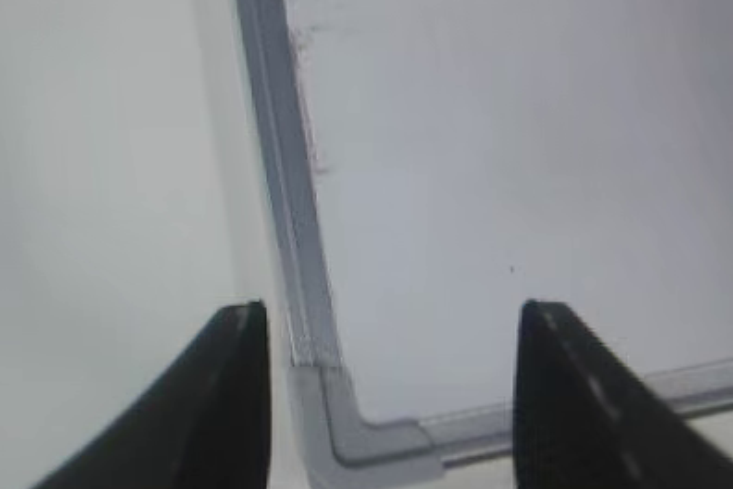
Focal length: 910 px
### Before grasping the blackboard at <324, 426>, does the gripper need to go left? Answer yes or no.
yes

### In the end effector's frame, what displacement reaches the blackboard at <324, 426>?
22 millimetres to the left, 134 millimetres down and 159 millimetres forward

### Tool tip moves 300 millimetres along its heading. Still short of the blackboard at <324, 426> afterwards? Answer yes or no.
no

